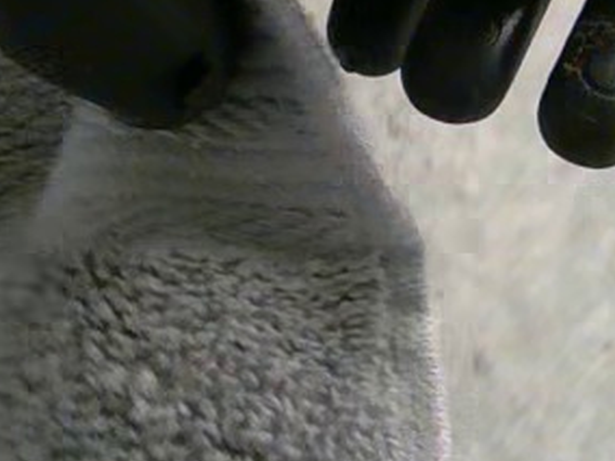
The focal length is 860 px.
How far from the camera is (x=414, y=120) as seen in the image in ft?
1.904

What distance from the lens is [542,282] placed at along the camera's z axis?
58.9cm

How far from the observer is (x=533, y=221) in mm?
592

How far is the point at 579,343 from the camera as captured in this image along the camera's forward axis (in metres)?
0.591

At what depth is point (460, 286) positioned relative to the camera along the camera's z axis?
574 mm

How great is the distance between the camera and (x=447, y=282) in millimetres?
572

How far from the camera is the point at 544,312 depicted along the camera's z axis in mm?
587
